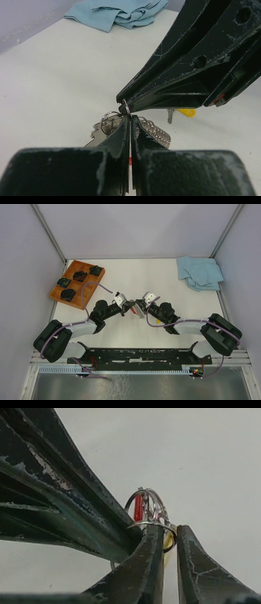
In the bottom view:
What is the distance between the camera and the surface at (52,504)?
13.6 centimeters
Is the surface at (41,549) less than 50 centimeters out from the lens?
yep
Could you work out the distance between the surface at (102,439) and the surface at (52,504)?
27.8 centimeters
